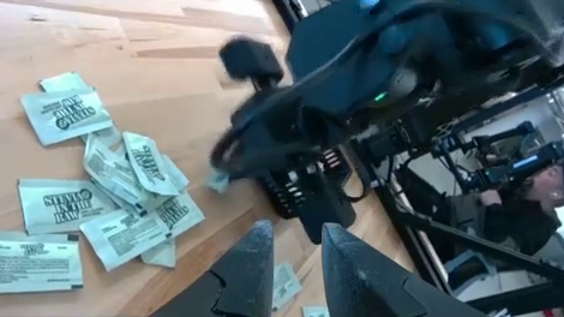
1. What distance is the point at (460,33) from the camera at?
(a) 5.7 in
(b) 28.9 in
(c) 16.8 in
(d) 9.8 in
d
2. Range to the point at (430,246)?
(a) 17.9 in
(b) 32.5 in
b
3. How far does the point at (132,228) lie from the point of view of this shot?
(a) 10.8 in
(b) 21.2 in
a
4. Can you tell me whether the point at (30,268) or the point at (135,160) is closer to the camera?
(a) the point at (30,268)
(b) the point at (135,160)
a
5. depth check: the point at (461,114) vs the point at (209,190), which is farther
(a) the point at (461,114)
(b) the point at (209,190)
a
